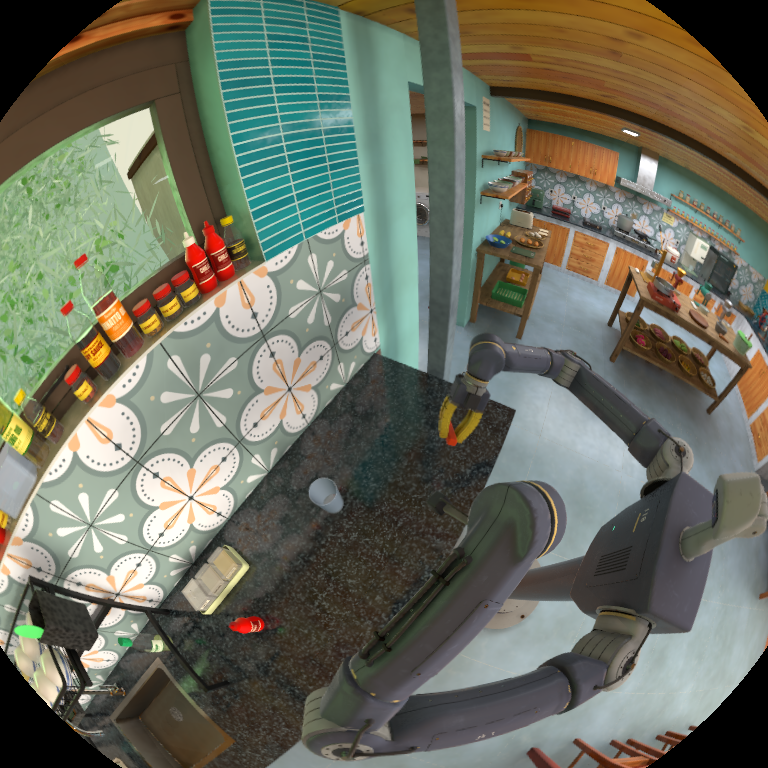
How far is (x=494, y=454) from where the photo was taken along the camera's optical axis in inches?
37.23

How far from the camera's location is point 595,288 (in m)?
3.23

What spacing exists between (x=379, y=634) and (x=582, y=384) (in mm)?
777

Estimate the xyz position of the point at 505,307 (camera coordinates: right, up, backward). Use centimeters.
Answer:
(120.7, 76.0, -253.7)

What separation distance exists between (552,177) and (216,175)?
4782mm

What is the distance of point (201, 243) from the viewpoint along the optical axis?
561mm

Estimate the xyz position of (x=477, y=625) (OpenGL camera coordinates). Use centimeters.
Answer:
(8.5, -21.9, -17.7)

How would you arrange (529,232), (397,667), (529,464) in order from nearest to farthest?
1. (397,667)
2. (529,464)
3. (529,232)

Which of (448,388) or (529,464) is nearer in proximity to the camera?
(448,388)

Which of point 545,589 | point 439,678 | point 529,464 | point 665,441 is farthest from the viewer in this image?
point 529,464

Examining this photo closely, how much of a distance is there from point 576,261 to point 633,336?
5.755 feet

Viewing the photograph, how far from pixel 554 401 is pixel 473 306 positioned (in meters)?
1.22

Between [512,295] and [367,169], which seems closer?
[367,169]

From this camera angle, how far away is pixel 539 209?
3231 mm

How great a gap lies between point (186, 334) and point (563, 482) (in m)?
2.19

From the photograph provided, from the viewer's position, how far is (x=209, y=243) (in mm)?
523

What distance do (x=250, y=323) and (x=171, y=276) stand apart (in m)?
0.26

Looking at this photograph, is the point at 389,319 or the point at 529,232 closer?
the point at 389,319

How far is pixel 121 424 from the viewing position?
43.5 cm

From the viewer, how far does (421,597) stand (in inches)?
8.31

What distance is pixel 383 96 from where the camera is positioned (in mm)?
643

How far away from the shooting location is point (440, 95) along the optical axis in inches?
17.79

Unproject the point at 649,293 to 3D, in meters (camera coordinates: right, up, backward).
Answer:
(2.479, 0.845, -1.679)
